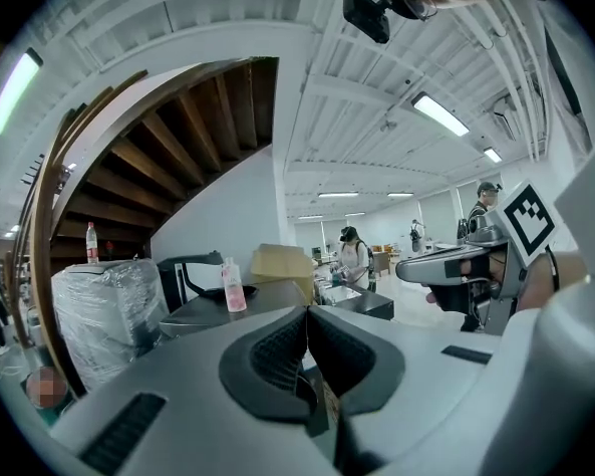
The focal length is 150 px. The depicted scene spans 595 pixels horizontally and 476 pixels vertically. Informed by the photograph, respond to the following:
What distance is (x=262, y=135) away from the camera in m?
1.69

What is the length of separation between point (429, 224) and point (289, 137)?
232.11 inches

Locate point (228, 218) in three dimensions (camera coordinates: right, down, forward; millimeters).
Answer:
(-848, -237, 1755)

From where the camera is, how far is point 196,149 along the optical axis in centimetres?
113.9

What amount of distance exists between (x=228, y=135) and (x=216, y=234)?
111.6 centimetres

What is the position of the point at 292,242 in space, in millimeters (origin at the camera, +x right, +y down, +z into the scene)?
(-179, 161, 5359)

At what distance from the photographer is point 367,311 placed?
36.34 inches

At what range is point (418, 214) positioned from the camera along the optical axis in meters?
4.62

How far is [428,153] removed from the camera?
90.78 inches

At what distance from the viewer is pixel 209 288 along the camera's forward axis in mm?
1243

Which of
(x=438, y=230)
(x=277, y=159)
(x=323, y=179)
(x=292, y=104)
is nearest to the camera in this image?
(x=292, y=104)

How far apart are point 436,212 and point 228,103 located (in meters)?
6.60

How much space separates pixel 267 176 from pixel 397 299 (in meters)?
3.35

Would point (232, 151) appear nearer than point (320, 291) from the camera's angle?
No

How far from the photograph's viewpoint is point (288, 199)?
15.189 ft

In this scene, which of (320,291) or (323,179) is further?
(323,179)

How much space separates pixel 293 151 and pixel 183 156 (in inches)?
66.56

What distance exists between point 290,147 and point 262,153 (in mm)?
399

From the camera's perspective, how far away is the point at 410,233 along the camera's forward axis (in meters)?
4.68

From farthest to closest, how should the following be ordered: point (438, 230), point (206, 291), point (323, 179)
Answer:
point (438, 230), point (323, 179), point (206, 291)

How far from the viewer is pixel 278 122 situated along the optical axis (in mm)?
1322

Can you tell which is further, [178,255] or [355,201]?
[355,201]

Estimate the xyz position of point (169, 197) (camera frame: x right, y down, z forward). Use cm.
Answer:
(-145.5, -44.9, 138.8)
